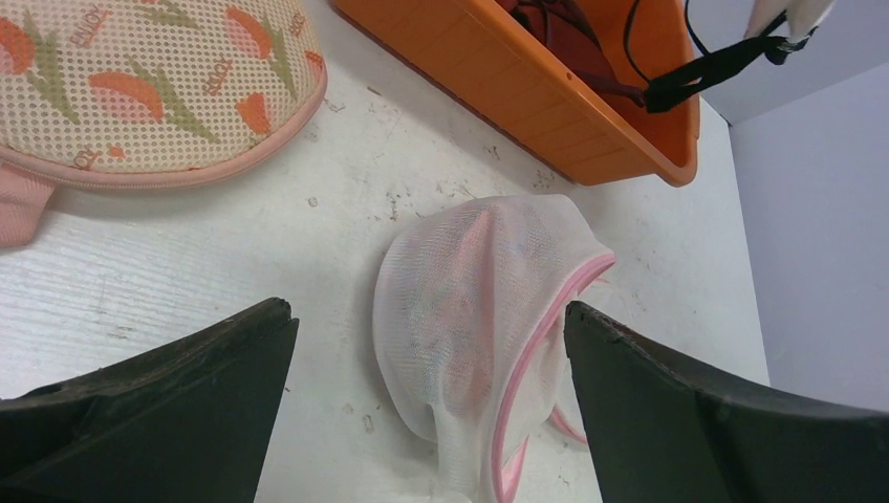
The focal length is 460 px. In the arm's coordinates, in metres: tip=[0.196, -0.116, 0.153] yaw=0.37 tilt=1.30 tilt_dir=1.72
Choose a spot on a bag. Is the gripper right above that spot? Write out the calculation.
Bag: pixel (472, 304)
Going straight down, the gripper lands at: (276, 352)
Gap right in the image ≈ 0.083 m
Gap up in the image ≈ 0.027 m
Image right, in the arm's axes = (cos(yaw), sin(yaw)) = (cos(0.37), sin(0.37)) = (0.932, 0.362)
Image up, in the arm's axes = (-sin(yaw), cos(yaw)) = (-0.362, 0.932)
Move = gap right × image right + gap up × image up = 0.083 × (0.932, 0.362) + 0.027 × (-0.362, 0.932) = (0.068, 0.055) m
Goal = tip + move = (0.196, -0.116) + (0.068, 0.055) = (0.264, -0.061) m
Distance to move = √(0.068² + 0.055²) = 0.087 m
Lined up (within 0.02 m)? 0.087 ≥ 0.02, so no
